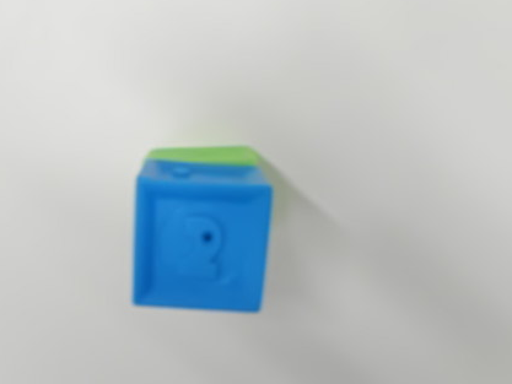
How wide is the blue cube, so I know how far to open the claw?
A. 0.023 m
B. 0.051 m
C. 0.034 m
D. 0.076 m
B
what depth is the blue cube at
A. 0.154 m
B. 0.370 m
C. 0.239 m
C
